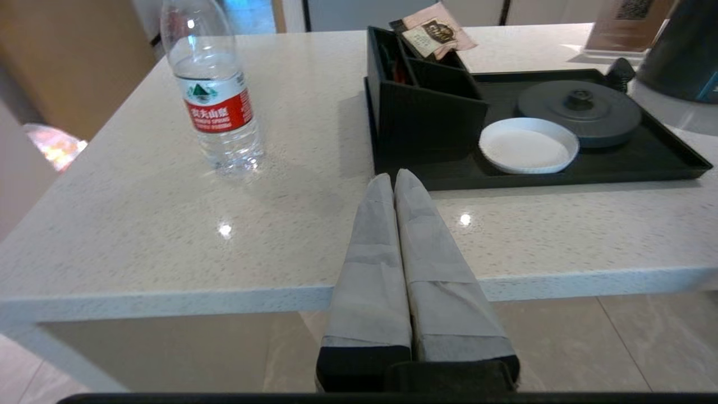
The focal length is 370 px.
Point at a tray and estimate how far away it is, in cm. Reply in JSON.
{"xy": [645, 163], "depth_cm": 41.0}
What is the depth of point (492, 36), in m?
0.708
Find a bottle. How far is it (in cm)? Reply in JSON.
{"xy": [216, 95], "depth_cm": 30.4}
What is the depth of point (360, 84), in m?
0.559
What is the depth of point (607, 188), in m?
0.378
